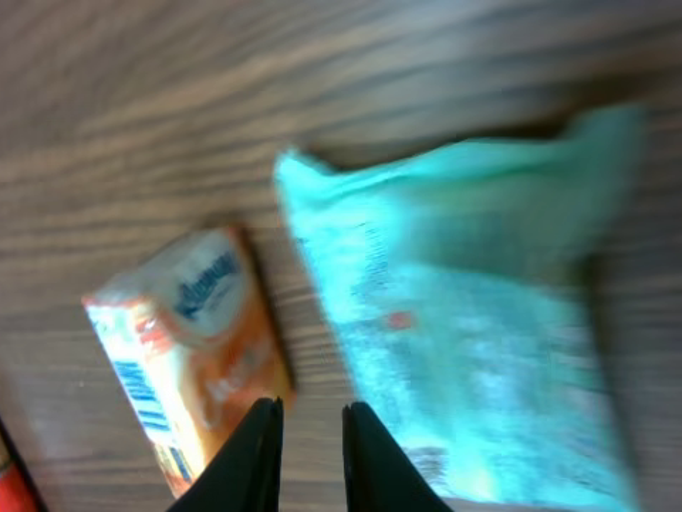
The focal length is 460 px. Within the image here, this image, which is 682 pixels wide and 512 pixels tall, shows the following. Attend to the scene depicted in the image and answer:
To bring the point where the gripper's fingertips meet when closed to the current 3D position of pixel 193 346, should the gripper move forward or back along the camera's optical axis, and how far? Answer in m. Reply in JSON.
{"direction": "forward", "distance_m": 0.034}

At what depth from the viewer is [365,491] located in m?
0.063

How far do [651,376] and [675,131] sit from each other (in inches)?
2.68

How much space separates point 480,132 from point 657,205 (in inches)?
1.79

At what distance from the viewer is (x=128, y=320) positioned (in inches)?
4.59

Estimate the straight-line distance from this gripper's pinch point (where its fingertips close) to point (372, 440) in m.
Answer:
0.024

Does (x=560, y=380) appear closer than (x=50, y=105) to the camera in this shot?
Yes

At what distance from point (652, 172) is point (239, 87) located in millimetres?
112

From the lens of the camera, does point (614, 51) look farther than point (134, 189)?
No

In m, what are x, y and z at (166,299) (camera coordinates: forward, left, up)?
(0.122, 0.047, -0.012)

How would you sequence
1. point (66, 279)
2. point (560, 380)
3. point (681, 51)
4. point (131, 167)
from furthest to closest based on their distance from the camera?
point (66, 279) > point (131, 167) > point (560, 380) > point (681, 51)

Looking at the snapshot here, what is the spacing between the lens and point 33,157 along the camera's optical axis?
17.7 centimetres

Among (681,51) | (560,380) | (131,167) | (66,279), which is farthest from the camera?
(66,279)

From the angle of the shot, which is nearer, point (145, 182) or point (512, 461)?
point (512, 461)

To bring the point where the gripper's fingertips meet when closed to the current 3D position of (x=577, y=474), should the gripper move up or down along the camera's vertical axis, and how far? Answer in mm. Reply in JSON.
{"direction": "down", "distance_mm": 27}

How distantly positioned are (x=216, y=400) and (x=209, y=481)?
77mm

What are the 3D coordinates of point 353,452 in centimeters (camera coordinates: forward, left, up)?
(7.4, -0.2, -3.2)

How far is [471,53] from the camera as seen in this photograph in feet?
0.377

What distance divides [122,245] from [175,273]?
6.8cm

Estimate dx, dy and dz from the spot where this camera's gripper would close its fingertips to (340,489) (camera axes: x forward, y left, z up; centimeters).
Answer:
(10.4, -0.5, -6.6)

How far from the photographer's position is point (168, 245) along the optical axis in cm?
16.1

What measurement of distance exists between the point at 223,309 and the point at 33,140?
109mm

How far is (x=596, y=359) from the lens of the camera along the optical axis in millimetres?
137

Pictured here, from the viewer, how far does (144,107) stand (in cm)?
15.1

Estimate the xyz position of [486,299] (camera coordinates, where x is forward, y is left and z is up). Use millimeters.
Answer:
(122, -38, -11)

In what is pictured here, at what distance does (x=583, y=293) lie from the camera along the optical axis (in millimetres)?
130

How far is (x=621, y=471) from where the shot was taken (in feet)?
0.486
